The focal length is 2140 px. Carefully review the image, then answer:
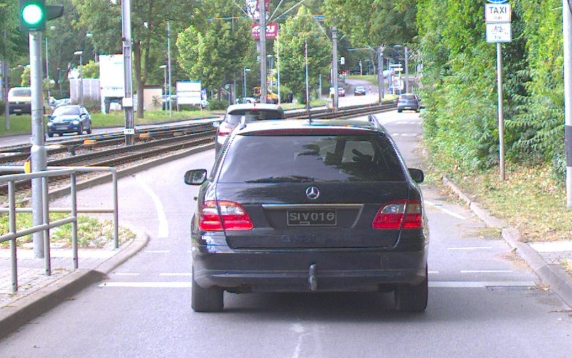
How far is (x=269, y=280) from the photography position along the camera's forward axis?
584 inches

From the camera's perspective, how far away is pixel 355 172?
15.6 m

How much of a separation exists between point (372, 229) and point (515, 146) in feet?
78.8

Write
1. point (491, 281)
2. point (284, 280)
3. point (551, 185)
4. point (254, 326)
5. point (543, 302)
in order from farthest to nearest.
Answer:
point (551, 185)
point (491, 281)
point (543, 302)
point (254, 326)
point (284, 280)

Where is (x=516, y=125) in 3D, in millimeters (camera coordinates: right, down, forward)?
(4012, -921, 37216)

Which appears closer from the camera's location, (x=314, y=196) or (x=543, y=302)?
(x=314, y=196)

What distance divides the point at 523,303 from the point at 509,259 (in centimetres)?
475

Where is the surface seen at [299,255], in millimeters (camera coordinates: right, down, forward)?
(94, 525, 14830)

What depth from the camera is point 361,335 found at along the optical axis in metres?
15.0

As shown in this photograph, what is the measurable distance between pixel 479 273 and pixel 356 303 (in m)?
5.78

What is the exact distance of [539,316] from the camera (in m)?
16.6

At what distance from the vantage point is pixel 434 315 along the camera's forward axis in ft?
51.6

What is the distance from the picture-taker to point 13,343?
14021mm

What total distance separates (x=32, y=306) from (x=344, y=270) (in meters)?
2.59

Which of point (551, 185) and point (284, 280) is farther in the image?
point (551, 185)

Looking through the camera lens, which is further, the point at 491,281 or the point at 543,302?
the point at 491,281

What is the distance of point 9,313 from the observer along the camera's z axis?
15466 mm

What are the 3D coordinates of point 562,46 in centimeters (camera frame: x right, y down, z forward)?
(396, -188, 3050)

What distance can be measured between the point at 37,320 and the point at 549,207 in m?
15.4

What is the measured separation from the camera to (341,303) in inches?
589

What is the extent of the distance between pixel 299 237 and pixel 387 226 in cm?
61

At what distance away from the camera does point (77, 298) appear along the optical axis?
56.1 ft

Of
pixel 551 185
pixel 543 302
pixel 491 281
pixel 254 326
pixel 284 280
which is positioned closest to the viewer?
pixel 284 280
